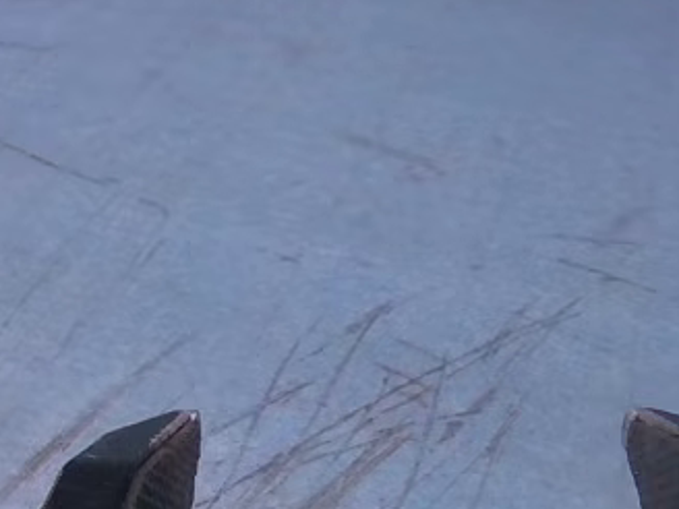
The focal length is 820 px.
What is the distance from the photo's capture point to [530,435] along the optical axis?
0.506 ft

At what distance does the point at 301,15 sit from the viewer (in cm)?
29.9

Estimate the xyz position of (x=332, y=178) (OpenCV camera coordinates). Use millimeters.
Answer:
(-2, -19, 219)

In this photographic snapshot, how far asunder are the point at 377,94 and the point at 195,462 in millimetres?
173

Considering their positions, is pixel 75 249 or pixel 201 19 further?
pixel 201 19

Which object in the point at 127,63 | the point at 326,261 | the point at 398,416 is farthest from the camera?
the point at 127,63

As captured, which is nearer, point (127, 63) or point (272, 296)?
point (272, 296)

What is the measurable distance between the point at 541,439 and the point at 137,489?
0.097 metres

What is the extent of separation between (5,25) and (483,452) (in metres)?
0.227

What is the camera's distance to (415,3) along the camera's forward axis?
12.19 inches

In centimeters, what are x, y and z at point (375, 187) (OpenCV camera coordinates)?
(0.9, -1.7, 21.7)

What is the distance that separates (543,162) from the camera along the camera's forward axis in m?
0.230

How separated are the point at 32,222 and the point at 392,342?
9.5 centimetres

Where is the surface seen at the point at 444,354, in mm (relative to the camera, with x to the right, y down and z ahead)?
(22, 21, 170)

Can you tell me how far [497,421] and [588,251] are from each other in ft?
0.200

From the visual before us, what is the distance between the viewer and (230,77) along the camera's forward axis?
0.859 feet

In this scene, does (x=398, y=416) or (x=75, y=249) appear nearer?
(x=398, y=416)

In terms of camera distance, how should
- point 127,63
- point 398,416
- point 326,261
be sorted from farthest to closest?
point 127,63
point 326,261
point 398,416

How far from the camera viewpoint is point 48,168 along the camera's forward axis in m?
0.219

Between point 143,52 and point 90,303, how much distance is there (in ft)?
0.397

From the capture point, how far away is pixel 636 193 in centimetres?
21.9

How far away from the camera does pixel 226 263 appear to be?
19.0 cm

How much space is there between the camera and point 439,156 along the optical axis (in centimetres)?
23.0
